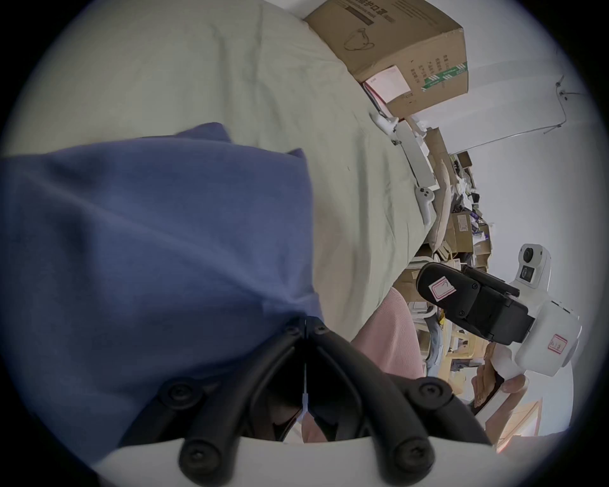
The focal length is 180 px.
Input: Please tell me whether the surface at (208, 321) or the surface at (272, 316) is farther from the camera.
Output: the surface at (272, 316)
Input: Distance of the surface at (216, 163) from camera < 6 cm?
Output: no
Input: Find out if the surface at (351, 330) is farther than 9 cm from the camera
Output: yes
